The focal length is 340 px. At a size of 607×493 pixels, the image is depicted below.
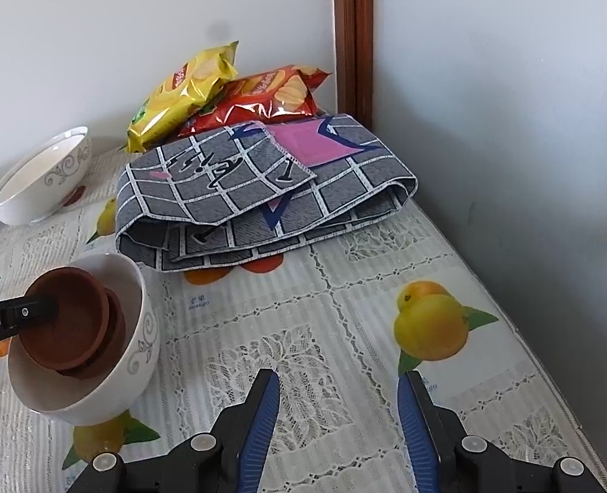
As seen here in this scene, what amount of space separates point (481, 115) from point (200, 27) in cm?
44.8

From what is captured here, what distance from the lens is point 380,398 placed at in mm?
183

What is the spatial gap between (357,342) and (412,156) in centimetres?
38.6

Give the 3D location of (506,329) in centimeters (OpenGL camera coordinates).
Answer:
(14.4, -5.6, -20.5)

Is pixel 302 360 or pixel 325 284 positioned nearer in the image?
pixel 302 360

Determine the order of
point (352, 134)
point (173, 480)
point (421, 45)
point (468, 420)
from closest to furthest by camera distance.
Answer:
point (173, 480) < point (468, 420) < point (352, 134) < point (421, 45)

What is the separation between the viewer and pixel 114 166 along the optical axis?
1.510 feet

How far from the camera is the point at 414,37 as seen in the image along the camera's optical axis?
40.1 centimetres

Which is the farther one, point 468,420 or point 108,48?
point 108,48

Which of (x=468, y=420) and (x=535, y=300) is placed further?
(x=535, y=300)

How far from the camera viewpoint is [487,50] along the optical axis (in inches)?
11.35

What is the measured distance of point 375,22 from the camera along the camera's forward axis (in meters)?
0.473

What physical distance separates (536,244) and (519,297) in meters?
0.077

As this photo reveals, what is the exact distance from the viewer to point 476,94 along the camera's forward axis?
13.11 inches

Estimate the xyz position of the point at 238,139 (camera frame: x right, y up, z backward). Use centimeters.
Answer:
(-6.9, 11.4, -34.2)

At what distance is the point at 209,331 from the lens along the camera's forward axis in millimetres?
232

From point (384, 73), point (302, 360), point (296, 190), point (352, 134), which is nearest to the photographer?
point (302, 360)

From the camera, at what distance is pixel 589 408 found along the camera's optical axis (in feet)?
0.787

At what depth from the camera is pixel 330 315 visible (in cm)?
23.2

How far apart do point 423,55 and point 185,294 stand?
421 mm

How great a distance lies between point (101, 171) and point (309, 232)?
386 millimetres

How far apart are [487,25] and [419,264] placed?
0.282 metres

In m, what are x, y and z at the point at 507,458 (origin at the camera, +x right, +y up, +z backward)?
(0.048, -0.049, -0.058)
